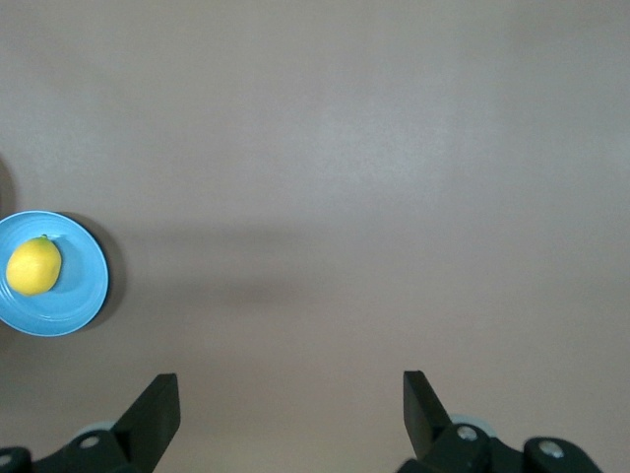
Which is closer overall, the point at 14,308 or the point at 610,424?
the point at 14,308

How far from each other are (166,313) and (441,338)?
0.45 metres

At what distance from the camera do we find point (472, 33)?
565 mm

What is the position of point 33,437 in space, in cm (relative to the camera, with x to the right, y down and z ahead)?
(-47.9, 33.6, 63.9)

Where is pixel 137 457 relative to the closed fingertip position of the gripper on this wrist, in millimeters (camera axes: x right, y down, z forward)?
(-44, 7, -49)

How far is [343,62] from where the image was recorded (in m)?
0.57

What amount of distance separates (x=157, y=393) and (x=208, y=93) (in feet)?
1.74

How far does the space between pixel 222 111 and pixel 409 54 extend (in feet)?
0.96

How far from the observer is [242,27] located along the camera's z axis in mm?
559

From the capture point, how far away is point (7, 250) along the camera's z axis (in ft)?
1.92

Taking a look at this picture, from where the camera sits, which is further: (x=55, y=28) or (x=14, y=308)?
(x=14, y=308)

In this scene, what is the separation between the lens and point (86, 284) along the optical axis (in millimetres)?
598

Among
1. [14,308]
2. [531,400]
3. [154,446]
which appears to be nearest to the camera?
[154,446]

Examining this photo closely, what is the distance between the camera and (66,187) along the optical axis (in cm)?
58.6

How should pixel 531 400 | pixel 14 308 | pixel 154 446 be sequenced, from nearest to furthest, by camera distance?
pixel 154 446
pixel 14 308
pixel 531 400

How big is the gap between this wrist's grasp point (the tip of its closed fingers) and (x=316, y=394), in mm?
514

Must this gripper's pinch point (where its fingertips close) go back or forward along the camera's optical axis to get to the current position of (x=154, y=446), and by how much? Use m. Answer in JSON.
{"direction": "back", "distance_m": 0.039}

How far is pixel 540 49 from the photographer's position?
56.9 cm

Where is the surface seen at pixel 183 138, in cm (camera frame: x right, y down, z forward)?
(-20.4, -15.2, 57.9)

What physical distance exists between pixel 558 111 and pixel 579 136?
5.1 cm

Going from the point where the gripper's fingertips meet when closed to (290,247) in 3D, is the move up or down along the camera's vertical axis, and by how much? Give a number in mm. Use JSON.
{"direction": "up", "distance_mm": 44}

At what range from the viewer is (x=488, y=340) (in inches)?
24.73

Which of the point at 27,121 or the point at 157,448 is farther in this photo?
the point at 27,121

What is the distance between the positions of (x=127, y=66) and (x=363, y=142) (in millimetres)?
372

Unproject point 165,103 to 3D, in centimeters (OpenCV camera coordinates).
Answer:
(-22.9, -20.3, 57.2)

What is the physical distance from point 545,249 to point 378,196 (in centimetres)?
28.6

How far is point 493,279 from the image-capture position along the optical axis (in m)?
0.61
